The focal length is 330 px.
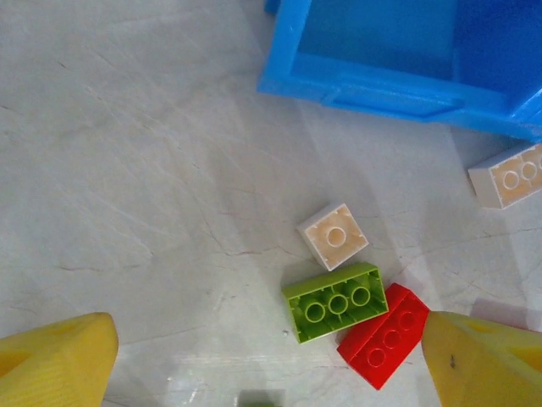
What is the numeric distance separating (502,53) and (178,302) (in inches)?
9.89

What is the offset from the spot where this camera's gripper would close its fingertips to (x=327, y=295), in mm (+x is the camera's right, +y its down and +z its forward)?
(39, 23, 122)

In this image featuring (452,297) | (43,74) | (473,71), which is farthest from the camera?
(452,297)

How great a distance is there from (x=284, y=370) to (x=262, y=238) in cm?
9.5

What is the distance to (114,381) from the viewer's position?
8.30 inches

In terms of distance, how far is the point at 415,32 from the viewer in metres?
0.234

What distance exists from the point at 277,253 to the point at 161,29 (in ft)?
0.530

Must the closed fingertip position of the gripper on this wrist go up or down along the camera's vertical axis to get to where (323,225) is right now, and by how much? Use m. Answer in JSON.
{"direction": "up", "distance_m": 0.022}

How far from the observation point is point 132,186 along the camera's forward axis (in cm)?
20.8

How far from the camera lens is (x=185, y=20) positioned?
20.9cm

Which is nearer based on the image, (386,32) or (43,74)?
(43,74)

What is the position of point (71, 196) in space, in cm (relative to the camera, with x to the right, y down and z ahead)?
(-11.9, -0.5, 20.2)

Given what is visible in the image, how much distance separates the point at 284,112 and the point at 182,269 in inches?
4.86

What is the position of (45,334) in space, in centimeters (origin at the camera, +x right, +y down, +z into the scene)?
(-5.1, 3.0, 7.6)

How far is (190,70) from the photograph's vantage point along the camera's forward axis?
0.211 m

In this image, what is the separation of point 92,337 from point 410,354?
0.780ft

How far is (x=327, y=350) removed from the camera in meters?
0.236

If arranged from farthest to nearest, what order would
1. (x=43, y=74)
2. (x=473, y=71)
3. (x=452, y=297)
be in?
(x=452, y=297) > (x=473, y=71) > (x=43, y=74)

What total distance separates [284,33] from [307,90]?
0.137 feet

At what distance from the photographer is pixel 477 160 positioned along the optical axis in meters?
0.250

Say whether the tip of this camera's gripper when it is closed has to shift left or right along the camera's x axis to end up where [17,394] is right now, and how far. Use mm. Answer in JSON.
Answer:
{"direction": "left", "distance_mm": 45}

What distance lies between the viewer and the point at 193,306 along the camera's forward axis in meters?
0.218

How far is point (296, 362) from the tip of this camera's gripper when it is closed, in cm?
16.0

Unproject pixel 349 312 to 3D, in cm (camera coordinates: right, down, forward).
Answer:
(5.6, 7.3, 22.3)

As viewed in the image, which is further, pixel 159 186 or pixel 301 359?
pixel 301 359

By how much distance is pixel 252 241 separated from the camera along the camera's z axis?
22.3cm

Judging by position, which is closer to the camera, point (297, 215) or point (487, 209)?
point (297, 215)
